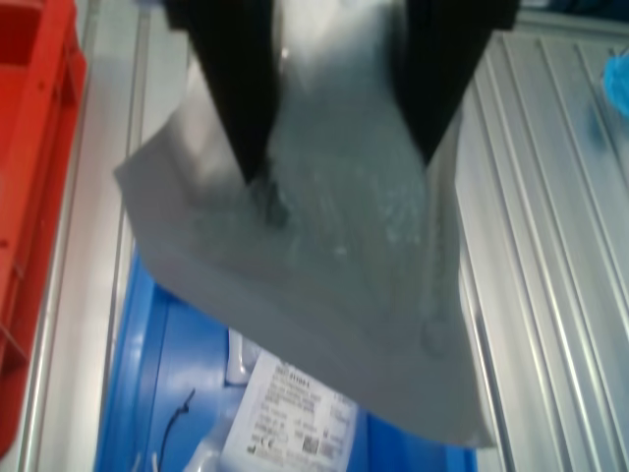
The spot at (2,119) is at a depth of 41.5 cm.
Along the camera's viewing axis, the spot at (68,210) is 39.5 cm out.
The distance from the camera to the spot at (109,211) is 40.2 cm.
